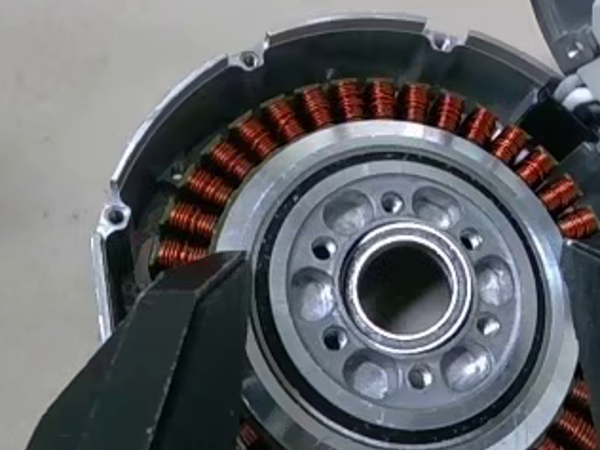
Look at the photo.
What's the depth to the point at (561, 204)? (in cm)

About 12.4 cm.

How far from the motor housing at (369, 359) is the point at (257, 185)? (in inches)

Estimated: 1.3 in.

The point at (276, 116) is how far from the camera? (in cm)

Looks like 12.2 cm.

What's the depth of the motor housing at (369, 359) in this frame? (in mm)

114 mm from the camera.

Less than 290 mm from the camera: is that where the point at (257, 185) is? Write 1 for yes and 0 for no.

1

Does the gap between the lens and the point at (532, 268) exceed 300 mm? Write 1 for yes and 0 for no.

0

